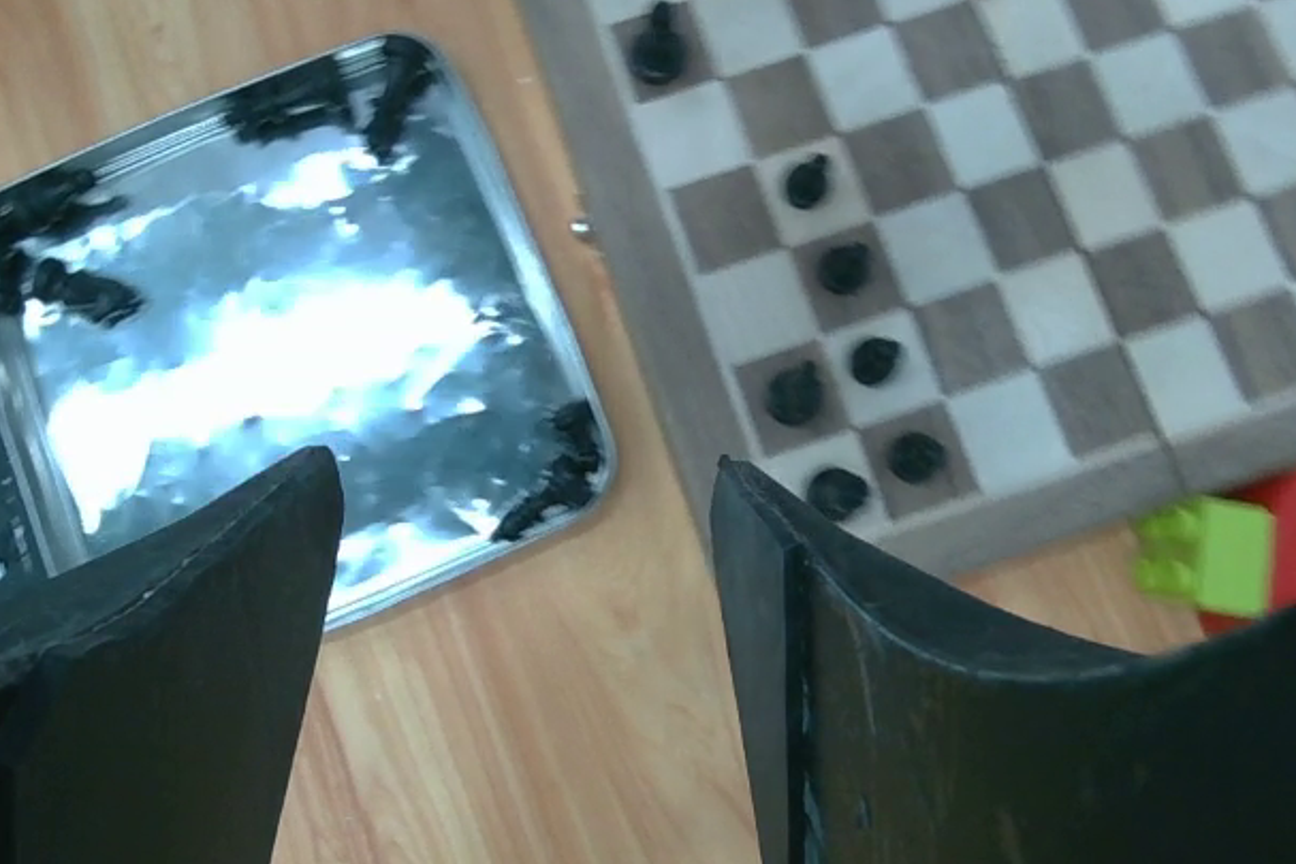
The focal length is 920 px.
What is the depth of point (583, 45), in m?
0.308
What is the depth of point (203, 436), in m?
0.314
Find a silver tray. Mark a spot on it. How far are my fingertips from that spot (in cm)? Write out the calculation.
Where the fingertips would meet: at (522, 475), depth ~ 14.9 cm
Silver tray: at (351, 321), depth ~ 31.8 cm
Forward = object depth - fingertip depth = 31.8 - 14.9 = 16.9 cm
Right of the fingertips ~ -6.6 cm
Down from the fingertips ~ -3.3 cm
Straight-line distance = sqrt(forward**2 + right**2 + down**2) = sqrt(16.9**2 + (-6.6)**2 + (-3.3)**2) = 18.4 cm
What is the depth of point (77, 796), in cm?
6.9
